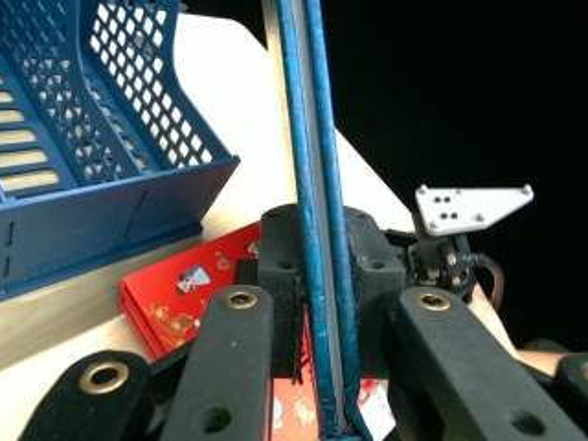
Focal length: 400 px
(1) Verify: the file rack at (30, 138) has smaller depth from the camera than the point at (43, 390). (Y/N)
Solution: N
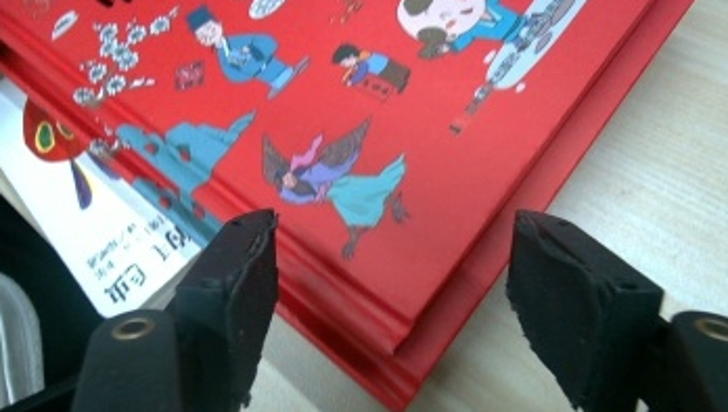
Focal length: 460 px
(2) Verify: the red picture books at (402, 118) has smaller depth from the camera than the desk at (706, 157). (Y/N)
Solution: Y
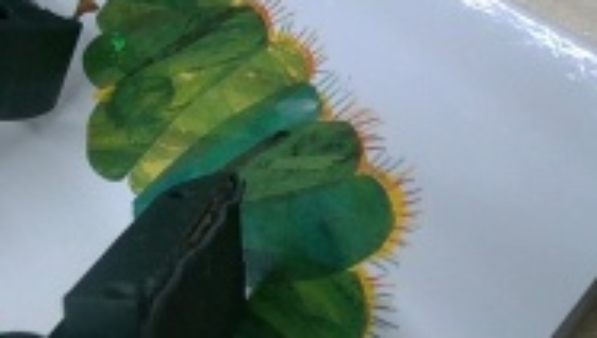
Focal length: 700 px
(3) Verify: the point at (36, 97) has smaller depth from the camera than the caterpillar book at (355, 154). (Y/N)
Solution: N
